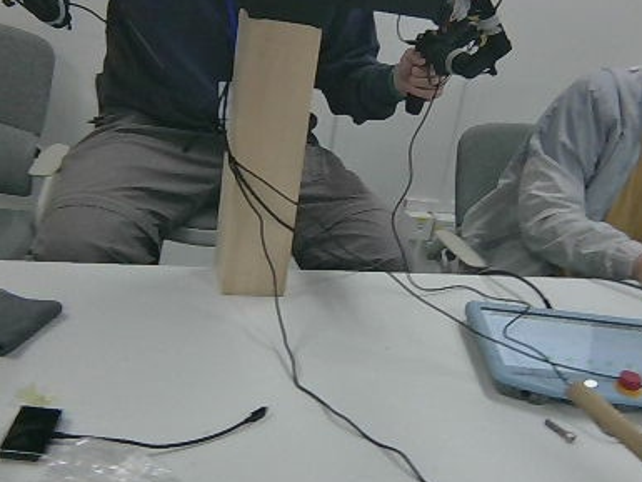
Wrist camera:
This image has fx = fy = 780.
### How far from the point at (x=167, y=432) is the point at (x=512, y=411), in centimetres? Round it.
Approximately 43 centimetres

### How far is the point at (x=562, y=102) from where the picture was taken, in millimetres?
Approximately 1607 millimetres

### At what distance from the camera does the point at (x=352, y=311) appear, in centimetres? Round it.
Approximately 111 centimetres

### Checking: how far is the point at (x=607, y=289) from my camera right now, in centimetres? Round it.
Approximately 136 centimetres

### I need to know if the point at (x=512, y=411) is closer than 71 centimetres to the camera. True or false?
False

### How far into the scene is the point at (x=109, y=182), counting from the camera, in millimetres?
Approximately 1471 millimetres

